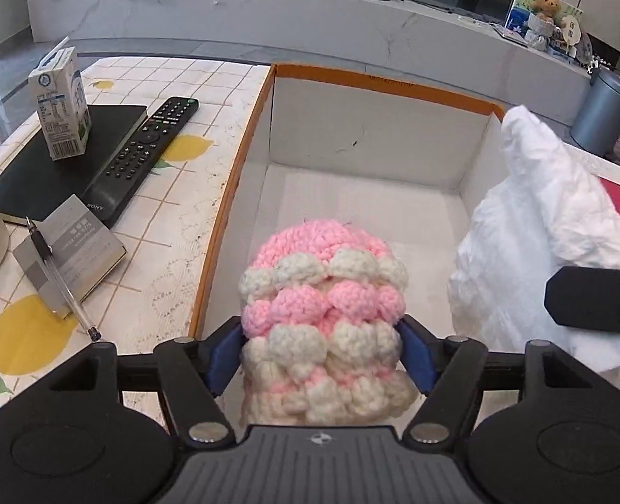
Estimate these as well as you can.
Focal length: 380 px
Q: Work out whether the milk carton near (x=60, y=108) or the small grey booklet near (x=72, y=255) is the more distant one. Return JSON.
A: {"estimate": "milk carton"}
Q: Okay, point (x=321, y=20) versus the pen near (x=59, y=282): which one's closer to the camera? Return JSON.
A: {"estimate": "pen near (x=59, y=282)"}
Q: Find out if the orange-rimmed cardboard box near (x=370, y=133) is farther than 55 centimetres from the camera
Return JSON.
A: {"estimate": false}
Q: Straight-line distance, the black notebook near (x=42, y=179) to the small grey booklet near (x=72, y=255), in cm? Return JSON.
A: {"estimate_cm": 14.3}
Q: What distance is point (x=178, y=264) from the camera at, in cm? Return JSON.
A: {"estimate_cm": 29.9}
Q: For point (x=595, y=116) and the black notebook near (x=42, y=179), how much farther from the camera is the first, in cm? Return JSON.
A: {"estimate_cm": 95.7}
